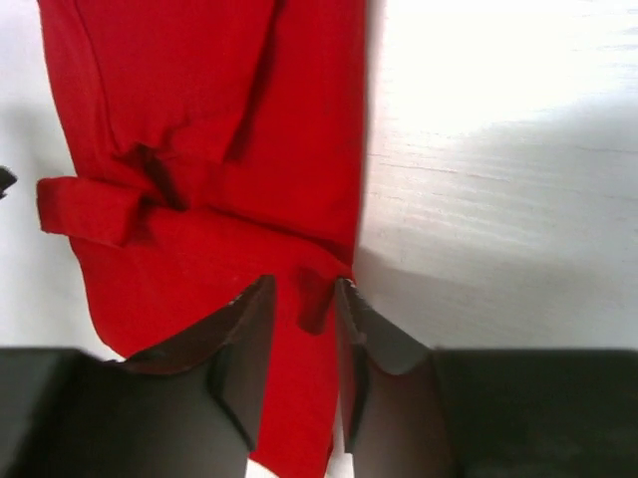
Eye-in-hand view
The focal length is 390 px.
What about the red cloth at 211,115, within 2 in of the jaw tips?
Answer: No.
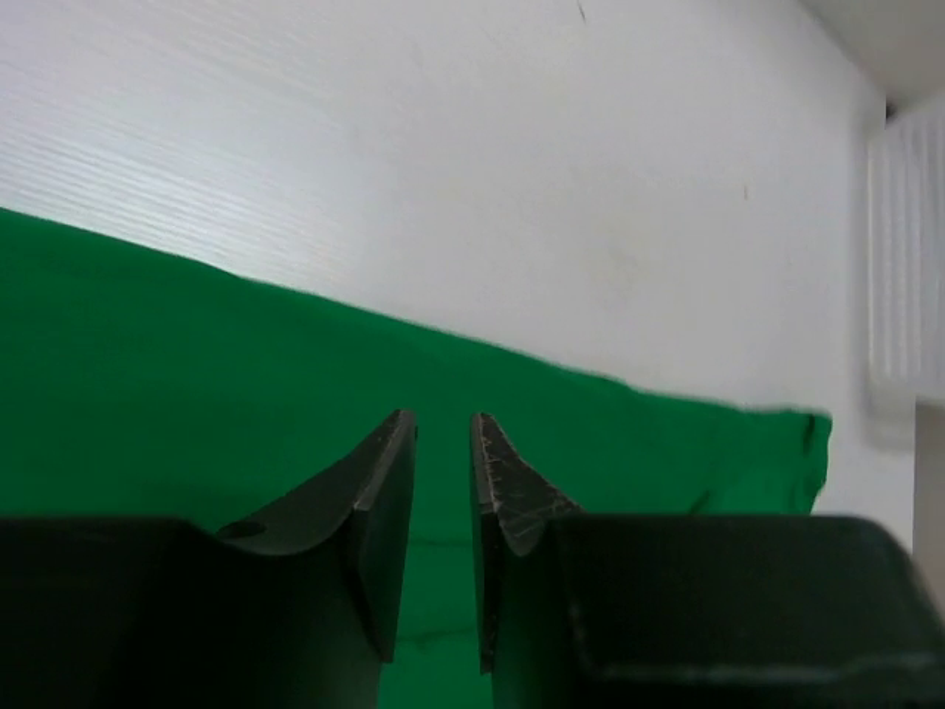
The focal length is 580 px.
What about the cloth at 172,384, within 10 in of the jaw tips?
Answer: Yes.
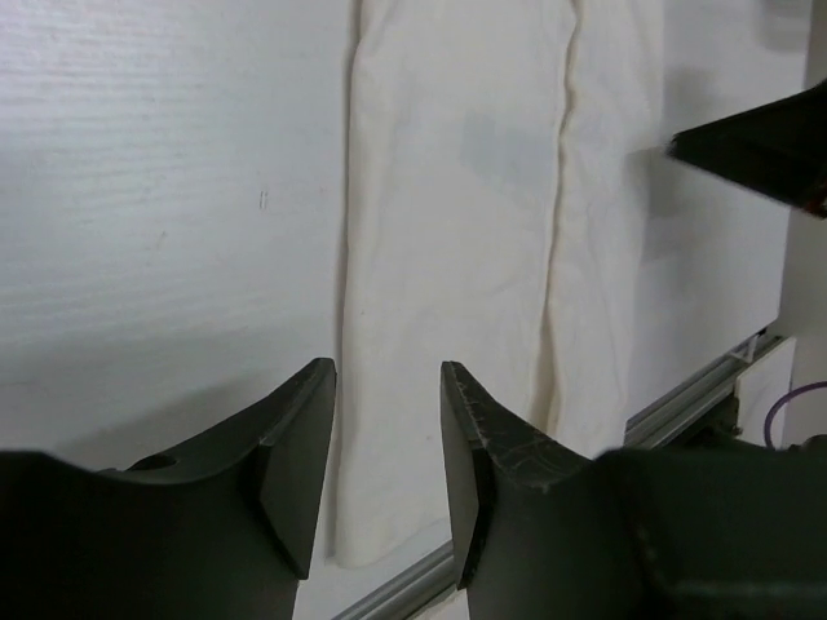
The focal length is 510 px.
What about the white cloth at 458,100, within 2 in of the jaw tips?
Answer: No.
